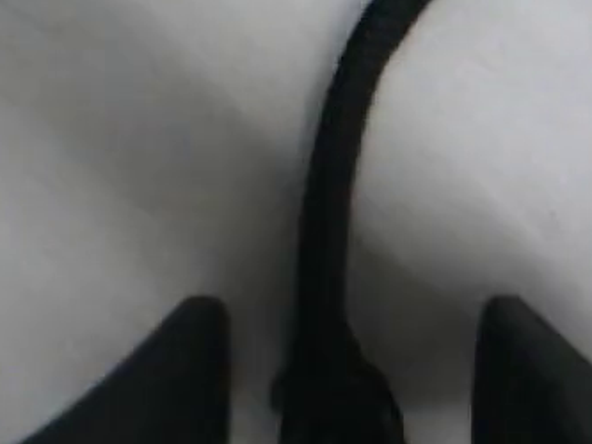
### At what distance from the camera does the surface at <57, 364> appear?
141 mm

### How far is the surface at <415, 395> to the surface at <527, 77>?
52 mm

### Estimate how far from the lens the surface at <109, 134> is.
134 mm

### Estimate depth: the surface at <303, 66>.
131 mm

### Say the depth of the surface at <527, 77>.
130 mm

